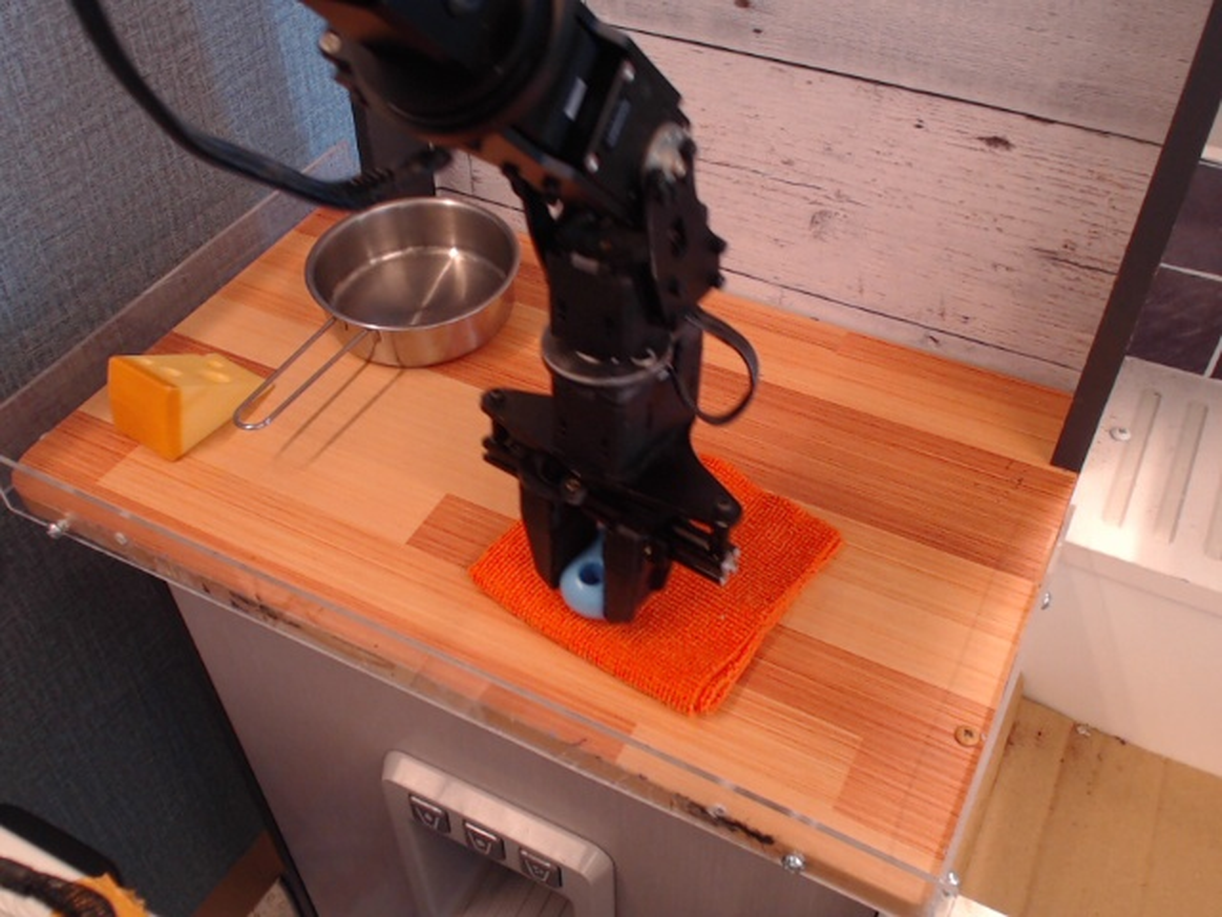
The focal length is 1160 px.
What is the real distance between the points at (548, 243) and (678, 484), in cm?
8.9
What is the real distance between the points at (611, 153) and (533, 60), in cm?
5.2
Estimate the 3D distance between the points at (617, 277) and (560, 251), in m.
0.02
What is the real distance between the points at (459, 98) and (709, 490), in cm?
17.4
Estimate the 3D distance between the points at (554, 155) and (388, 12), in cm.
7.1
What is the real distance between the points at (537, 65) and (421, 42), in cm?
2.7
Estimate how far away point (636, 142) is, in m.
0.28
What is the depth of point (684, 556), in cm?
37.9
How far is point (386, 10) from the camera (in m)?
0.20
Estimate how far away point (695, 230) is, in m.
0.33
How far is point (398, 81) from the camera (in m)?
0.23
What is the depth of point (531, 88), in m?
0.23
